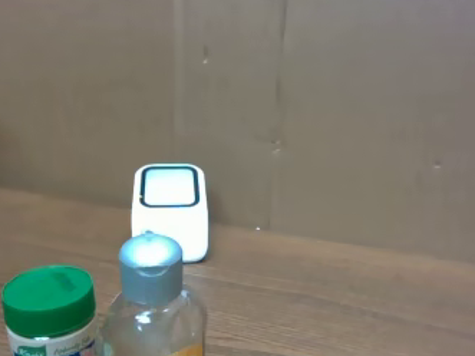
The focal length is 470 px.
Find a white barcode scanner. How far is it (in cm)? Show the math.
Pixel: (171, 207)
Edge pixels: (131, 213), (208, 213)
Span in the image = 208 - 131 = 77 px
True span ~ 9.1 cm
Distance = focal length * true span / span in the image = 470 * 9.1 / 77 = 55.5 cm
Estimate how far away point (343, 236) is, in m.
0.615
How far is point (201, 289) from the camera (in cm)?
50.8
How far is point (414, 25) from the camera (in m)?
0.495
